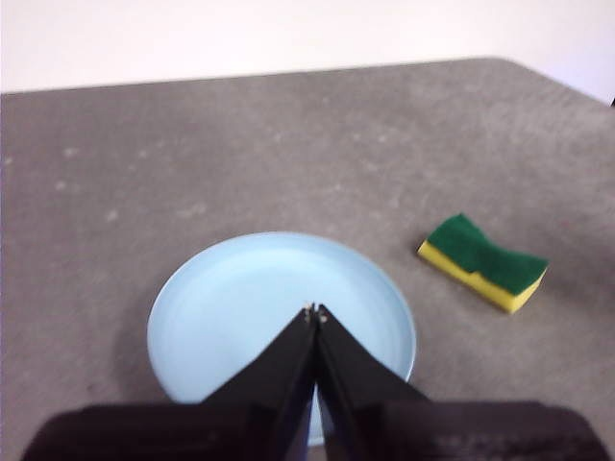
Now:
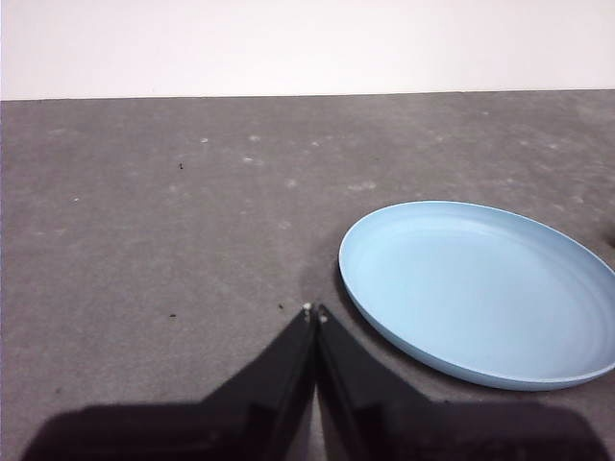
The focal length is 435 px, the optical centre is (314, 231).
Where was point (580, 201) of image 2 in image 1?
[396, 205]
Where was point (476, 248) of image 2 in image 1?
[295, 278]
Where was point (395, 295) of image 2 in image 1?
[212, 351]
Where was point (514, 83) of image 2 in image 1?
[355, 60]
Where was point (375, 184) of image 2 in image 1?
[205, 206]
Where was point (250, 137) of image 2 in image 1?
[65, 152]
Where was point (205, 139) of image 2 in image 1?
[9, 159]
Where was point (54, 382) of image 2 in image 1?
out of view
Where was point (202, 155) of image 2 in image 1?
[4, 184]
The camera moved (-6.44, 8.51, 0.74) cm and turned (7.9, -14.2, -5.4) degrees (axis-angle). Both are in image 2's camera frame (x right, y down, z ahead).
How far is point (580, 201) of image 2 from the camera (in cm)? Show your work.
Same point in image 1: (396, 205)
Lens distortion: small
Corrected for the turn = (396, 205) rotated by (-7.9, 14.2, 5.4) degrees = (515, 280)
Shift in y = 280 - 201 = 79 px
Pixels from centre = 280 - 231 = 49 px
Depth = (focal length * move down - pixels from centre * move ahead) / shift = (435 * 8.51 - 49 * 0.74) / 79 = (3701.85 - 36.26) / 79 = 3665.59 / 79 = 46.4 cm
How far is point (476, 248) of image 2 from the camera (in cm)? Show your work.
Same point in image 1: (295, 278)
Lens distortion: small
Corrected for the turn = (295, 278) rotated by (-7.9, 14.2, 5.4) degrees = (397, 345)
Shift in y = 345 - 248 = 97 px
Pixels from centre = 345 - 231 = 114 px
Depth = (focal length * move down - pixels from centre * move ahead) / shift = (435 * 8.51 - 114 * 0.74) / 97 = (3701.85 - 84.36) / 97 = 3617.49 / 97 = 37.3 cm
